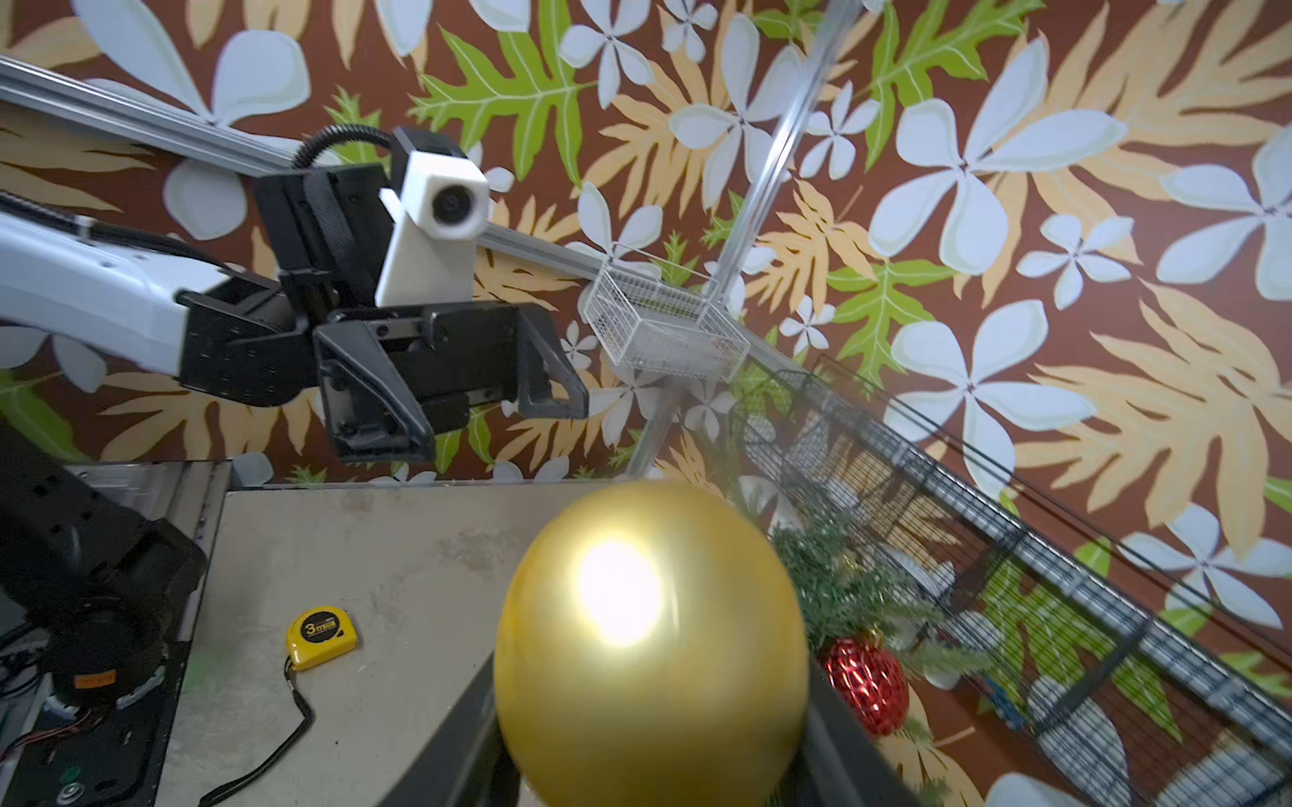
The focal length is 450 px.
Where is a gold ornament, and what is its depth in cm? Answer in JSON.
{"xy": [650, 643], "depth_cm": 6.5}
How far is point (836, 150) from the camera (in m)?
0.750
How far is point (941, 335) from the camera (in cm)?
60.7
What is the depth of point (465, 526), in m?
0.724
